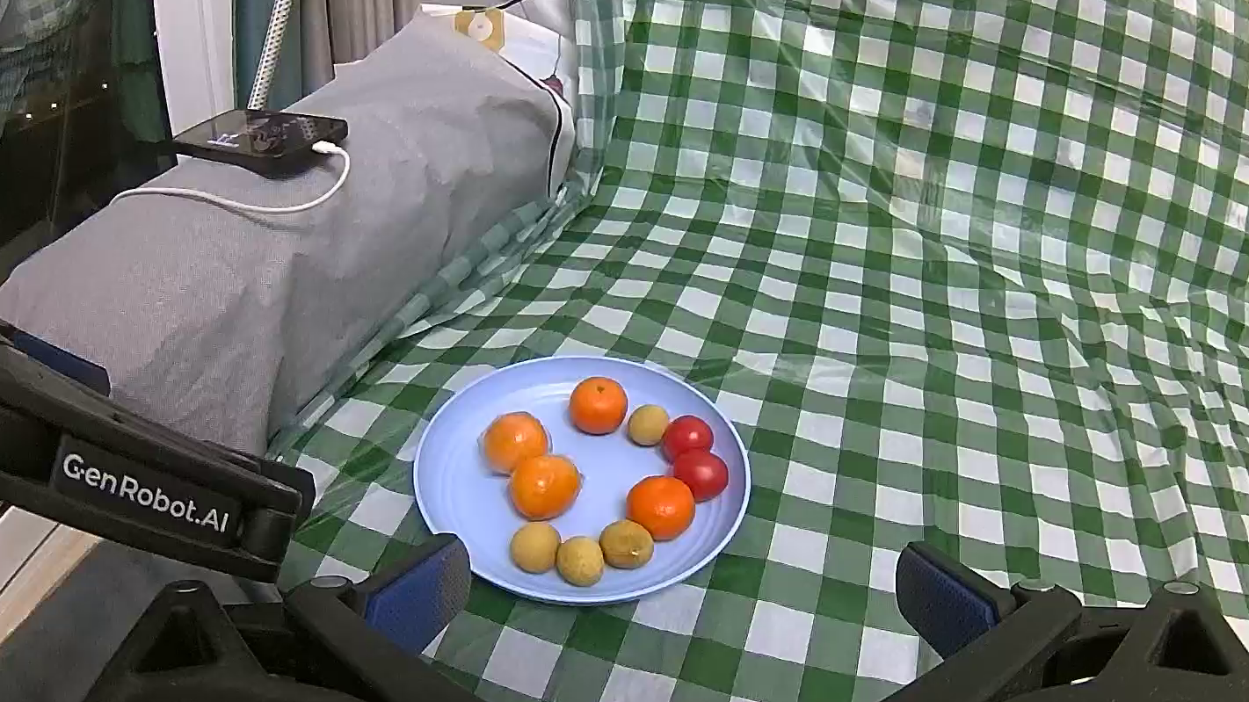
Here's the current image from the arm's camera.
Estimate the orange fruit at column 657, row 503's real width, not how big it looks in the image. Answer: 3.7 cm
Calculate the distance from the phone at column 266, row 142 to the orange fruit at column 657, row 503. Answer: 36.0 cm
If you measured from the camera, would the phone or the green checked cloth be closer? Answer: the phone
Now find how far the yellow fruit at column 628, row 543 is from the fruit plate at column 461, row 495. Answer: 10.7 cm
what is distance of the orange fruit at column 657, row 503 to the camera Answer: 35.6 cm
